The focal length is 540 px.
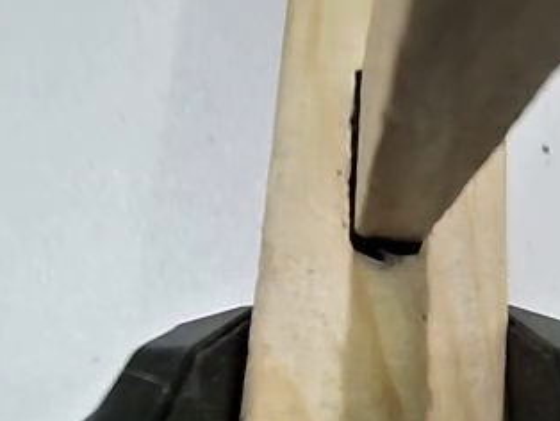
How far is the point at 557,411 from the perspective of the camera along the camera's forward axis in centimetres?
5.9

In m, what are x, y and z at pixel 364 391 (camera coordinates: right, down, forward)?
(0.012, 0.025, 0.073)

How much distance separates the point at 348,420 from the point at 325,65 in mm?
59

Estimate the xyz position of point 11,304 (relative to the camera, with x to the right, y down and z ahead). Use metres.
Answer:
(-0.048, 0.018, 0.108)

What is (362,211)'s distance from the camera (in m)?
0.07

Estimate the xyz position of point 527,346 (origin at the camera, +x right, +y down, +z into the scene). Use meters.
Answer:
(0.035, 0.019, 0.072)

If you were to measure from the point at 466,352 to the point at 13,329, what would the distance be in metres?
0.08

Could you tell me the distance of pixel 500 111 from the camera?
1.81 inches

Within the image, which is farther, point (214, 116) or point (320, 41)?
point (214, 116)

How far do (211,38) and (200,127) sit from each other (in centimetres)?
2.2

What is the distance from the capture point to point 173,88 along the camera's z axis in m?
0.13

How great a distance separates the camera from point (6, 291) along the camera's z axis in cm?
10.9

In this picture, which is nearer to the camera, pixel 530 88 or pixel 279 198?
pixel 530 88

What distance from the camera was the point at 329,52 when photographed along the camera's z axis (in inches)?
3.86

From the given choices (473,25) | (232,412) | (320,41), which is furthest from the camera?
(320,41)

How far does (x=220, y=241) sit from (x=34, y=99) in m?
0.05

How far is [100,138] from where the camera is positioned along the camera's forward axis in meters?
0.12

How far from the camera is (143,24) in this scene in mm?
133

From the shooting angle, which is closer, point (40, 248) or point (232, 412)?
point (232, 412)

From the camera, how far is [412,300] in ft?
0.26

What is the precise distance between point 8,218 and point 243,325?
58 mm

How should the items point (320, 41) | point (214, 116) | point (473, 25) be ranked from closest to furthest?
point (473, 25) < point (320, 41) < point (214, 116)
